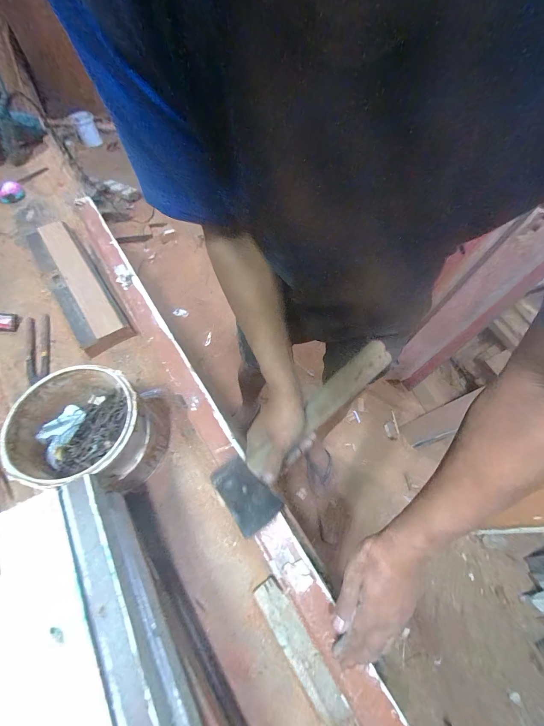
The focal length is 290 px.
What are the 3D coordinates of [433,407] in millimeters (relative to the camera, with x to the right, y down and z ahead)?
(711, 197, 1278)

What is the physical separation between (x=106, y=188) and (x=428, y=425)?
8.868 feet

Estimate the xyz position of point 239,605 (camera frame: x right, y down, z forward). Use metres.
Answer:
(-0.054, 0.408, 0.486)

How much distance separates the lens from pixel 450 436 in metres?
1.18

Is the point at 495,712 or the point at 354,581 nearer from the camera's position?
the point at 354,581

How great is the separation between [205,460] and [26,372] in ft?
1.50

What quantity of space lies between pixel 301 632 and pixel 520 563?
1.10 meters

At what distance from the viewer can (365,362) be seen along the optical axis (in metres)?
0.47

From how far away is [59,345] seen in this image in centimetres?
68.4

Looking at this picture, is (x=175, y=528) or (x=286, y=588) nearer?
(x=286, y=588)

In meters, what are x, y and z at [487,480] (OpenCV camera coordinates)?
(0.209, 0.114, 0.281)

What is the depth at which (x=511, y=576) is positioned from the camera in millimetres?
1039

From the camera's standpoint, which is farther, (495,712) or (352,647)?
(495,712)

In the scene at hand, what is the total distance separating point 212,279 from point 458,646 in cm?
181.0

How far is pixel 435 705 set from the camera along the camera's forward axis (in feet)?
2.83

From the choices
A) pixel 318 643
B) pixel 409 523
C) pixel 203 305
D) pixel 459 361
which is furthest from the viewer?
pixel 203 305

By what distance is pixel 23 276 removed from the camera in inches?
31.31

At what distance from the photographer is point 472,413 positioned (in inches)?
11.94

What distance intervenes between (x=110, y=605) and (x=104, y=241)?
2.354 ft

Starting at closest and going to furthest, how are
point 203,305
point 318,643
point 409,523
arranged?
point 409,523 < point 318,643 < point 203,305

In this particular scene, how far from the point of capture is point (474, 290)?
3.114ft

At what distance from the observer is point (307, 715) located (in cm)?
42.7

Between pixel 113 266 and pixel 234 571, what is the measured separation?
0.68 m
